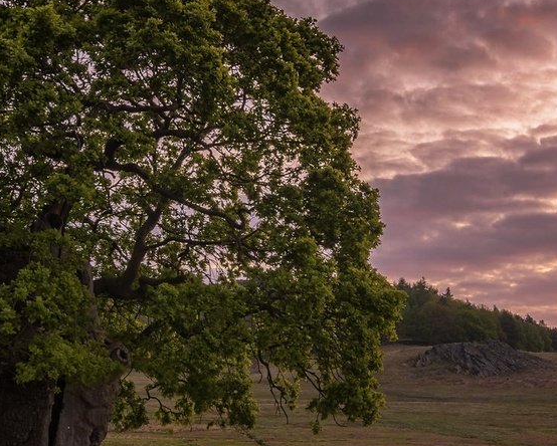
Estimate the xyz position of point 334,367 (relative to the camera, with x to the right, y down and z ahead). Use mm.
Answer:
(1932, 4867, 27076)

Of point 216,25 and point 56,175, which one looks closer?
point 56,175

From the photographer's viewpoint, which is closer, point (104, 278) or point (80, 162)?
point (80, 162)

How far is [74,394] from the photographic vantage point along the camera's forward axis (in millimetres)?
27746

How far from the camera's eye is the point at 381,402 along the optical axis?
26435 mm

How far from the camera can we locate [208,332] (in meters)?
24.1

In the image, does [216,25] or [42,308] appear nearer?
[42,308]

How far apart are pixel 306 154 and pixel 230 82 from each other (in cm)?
348

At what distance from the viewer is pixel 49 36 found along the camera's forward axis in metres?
24.2

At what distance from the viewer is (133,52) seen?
80.3ft

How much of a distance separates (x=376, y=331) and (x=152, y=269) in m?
8.67

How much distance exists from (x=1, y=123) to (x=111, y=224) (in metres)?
4.59

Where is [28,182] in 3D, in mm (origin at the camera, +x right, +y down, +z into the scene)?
(-7251, -1219, 24345)

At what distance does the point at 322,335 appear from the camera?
26192 mm

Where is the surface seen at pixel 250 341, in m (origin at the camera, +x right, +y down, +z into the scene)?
(-0.80, 3.64, 25.03)

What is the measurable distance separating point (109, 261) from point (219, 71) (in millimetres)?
7048

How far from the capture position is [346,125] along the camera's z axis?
1171 inches

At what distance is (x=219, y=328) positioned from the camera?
80.5 ft

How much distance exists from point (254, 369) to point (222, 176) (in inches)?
281

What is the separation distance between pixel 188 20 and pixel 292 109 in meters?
4.27

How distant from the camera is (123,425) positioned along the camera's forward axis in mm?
32975
